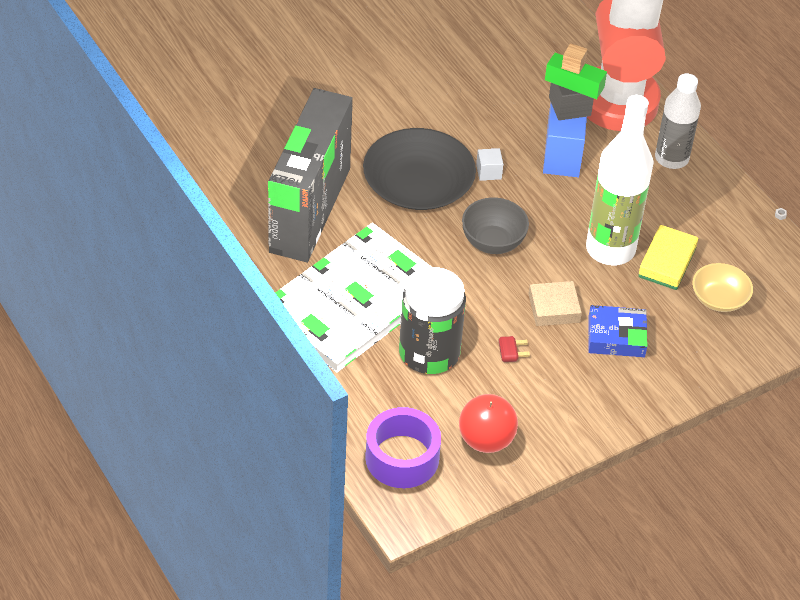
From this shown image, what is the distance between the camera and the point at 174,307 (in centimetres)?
271.1

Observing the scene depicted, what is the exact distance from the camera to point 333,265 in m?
2.94

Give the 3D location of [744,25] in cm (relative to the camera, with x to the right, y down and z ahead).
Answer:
(75.4, -60.1, 437.4)

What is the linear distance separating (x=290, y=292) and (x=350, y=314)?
9.6cm

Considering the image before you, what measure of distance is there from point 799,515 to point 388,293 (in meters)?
1.03

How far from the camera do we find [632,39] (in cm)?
304.3

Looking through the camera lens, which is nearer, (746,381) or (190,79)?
(746,381)

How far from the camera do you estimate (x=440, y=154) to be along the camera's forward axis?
3.11 metres

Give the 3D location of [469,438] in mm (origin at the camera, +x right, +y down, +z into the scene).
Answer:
(95, 189, 2720)

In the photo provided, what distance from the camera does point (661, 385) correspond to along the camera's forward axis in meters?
2.85

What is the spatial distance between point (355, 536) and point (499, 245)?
74.1 centimetres

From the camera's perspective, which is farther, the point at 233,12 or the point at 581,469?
the point at 233,12

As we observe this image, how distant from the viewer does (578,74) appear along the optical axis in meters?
3.02

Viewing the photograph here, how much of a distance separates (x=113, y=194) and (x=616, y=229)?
73.5 centimetres

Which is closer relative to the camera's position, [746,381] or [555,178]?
[746,381]

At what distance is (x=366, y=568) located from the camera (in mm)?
3419

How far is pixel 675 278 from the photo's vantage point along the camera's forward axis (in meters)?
2.95

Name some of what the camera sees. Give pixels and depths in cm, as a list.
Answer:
- bowl (419,168): 310.2 cm
- block (575,81): 302.4 cm
